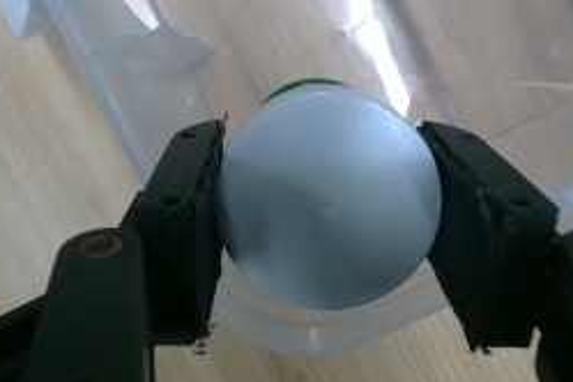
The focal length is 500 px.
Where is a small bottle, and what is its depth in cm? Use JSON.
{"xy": [323, 194], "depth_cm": 8.4}
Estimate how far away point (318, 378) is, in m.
0.24
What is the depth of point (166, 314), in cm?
7.5
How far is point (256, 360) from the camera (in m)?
0.24
